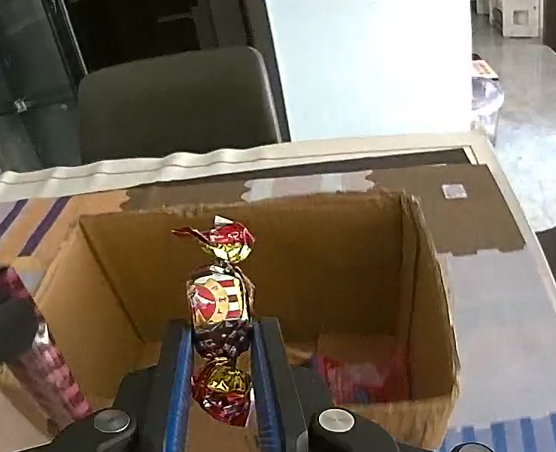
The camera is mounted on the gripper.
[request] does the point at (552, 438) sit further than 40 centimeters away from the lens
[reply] no
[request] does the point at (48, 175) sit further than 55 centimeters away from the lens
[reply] yes
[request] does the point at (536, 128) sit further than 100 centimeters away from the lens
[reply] yes
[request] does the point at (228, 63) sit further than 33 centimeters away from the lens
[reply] yes
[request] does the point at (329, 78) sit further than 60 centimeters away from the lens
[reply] yes
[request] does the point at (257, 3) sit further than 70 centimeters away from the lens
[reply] yes
